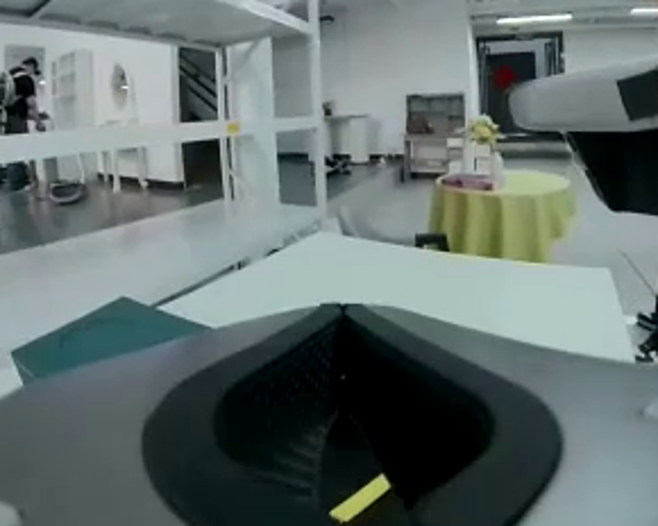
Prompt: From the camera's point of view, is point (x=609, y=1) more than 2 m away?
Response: yes

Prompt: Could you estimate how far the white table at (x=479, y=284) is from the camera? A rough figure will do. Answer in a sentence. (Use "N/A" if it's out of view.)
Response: That's 0.5 m.

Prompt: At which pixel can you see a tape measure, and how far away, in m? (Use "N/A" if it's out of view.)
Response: N/A

